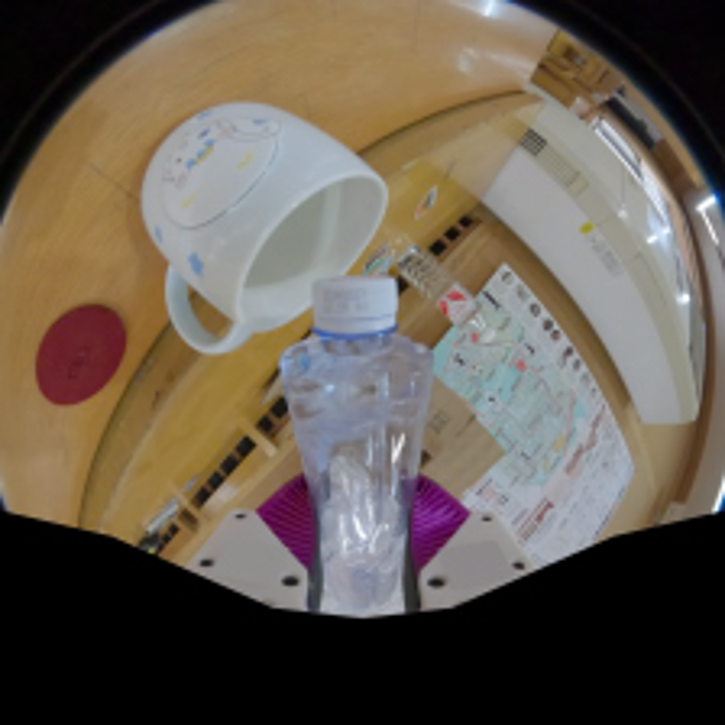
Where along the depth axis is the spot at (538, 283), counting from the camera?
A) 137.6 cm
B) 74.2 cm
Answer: B) 74.2 cm
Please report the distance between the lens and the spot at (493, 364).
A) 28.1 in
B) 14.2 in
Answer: A) 28.1 in
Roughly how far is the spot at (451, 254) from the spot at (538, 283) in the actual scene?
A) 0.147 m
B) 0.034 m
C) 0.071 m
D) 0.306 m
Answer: D) 0.306 m
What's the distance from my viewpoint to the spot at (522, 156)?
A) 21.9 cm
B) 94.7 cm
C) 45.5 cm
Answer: C) 45.5 cm
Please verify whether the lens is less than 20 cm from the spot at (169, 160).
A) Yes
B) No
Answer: A) Yes
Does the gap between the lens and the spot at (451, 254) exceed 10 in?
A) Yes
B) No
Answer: A) Yes
